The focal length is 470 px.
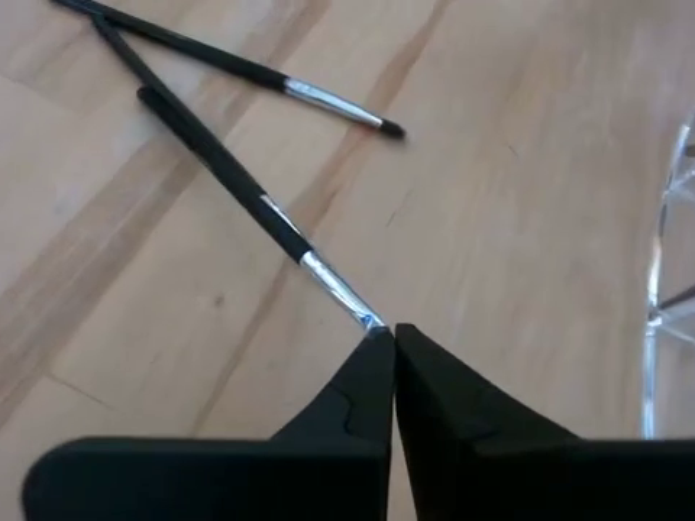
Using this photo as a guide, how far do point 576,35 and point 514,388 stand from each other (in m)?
0.186

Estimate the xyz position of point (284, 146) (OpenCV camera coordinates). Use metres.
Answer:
(-0.024, -0.043, 0.177)

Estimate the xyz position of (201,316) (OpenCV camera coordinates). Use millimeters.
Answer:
(-46, 18, 146)

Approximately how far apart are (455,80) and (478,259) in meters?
0.087

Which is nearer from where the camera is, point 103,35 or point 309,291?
point 309,291

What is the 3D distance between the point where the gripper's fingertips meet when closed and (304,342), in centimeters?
4.7

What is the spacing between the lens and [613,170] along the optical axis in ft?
0.672

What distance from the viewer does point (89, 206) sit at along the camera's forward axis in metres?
0.154

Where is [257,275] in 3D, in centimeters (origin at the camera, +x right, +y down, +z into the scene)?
(-3.0, 0.5, 15.5)

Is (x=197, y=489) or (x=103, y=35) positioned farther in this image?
(x=103, y=35)

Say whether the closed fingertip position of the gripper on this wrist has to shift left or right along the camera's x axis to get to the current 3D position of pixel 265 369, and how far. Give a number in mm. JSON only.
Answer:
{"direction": "left", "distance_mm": 34}

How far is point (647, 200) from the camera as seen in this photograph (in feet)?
0.660

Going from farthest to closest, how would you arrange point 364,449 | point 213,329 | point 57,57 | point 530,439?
point 57,57, point 213,329, point 530,439, point 364,449

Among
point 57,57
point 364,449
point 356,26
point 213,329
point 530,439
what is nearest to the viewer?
point 364,449

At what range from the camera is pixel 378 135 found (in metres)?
0.188

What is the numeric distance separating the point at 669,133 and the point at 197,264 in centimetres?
22.1

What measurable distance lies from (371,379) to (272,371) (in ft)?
0.249

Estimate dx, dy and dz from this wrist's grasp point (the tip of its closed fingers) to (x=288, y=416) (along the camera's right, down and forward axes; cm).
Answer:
(-2.7, 2.8, 3.0)

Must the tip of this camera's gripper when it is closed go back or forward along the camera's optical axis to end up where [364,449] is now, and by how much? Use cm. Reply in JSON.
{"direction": "back", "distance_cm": 7.5}

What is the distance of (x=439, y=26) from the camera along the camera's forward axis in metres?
0.220

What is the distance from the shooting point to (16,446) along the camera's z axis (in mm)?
122

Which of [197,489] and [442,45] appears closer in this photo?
[197,489]

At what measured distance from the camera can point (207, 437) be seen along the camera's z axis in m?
0.133

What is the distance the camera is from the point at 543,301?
172 mm

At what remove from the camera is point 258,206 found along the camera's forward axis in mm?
164

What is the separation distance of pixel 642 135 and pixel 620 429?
0.450ft

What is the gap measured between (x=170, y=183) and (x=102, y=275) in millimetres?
39
